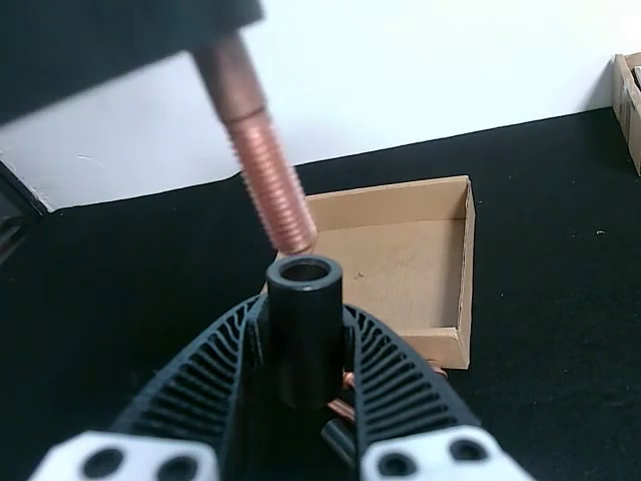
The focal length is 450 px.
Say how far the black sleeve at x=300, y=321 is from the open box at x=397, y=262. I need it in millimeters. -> 276
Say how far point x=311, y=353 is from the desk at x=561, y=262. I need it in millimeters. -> 275
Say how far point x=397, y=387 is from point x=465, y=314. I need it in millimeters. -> 232
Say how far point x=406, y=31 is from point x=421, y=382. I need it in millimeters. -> 389
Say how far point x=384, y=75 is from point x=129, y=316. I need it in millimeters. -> 352
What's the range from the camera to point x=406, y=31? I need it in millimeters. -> 413
